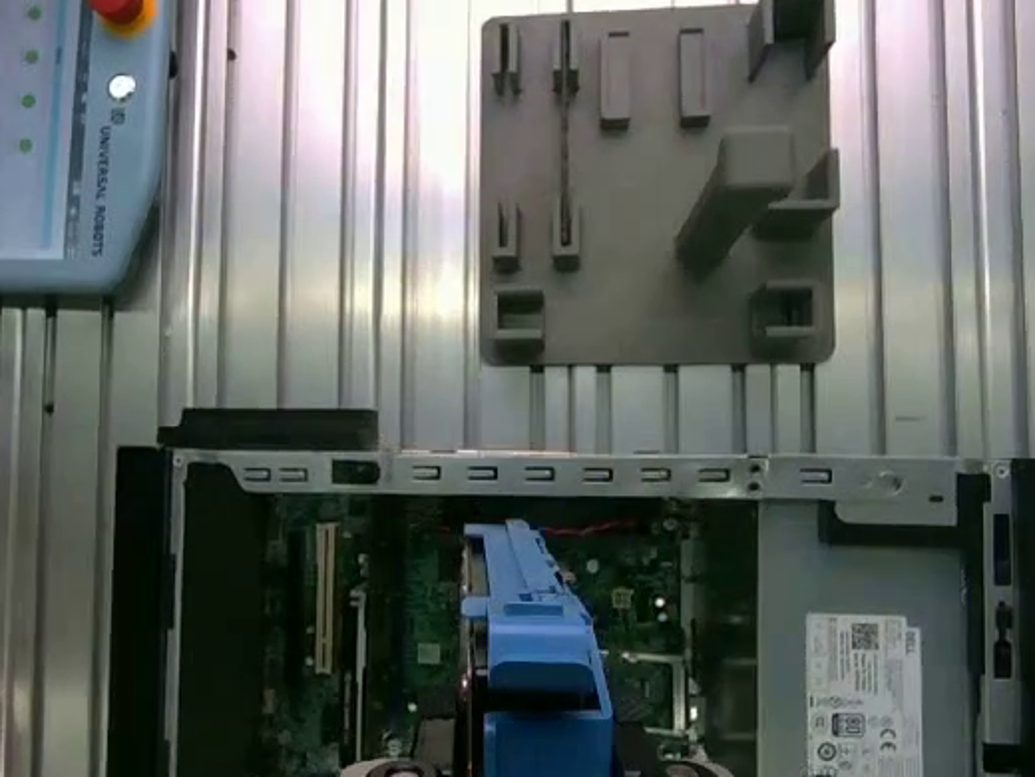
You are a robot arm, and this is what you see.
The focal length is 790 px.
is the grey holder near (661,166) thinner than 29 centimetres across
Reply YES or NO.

YES

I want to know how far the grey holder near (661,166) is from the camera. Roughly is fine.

19 inches

